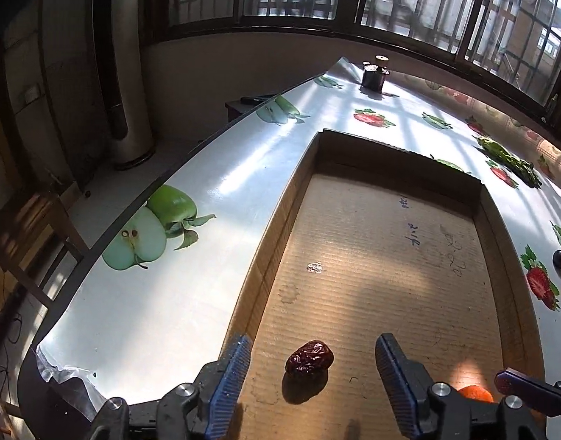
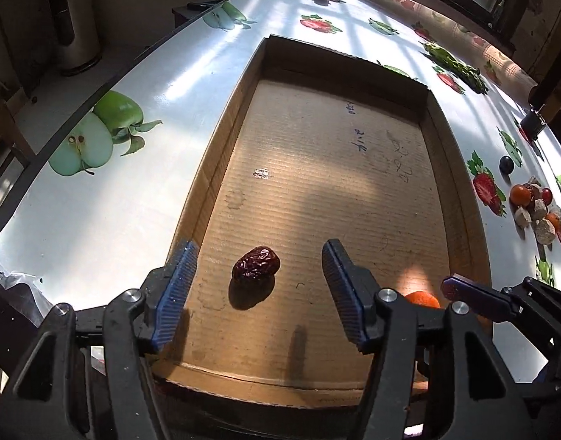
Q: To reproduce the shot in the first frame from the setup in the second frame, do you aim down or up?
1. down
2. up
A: 2
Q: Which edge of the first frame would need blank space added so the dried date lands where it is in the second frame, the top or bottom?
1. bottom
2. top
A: 1
